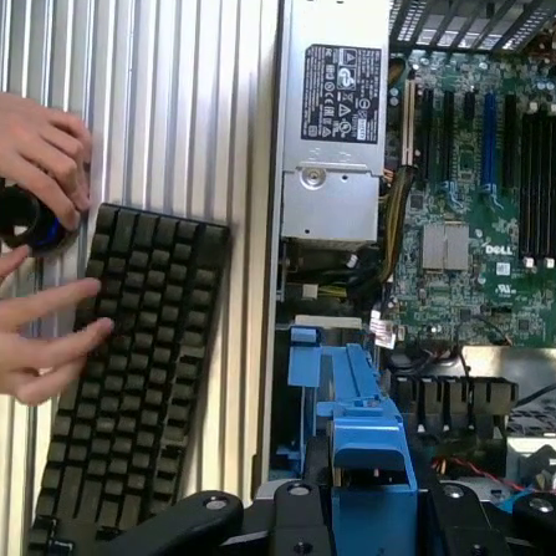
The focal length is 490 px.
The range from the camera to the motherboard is 48 cm.
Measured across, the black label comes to 5 cm.
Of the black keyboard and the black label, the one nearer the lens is the black label.
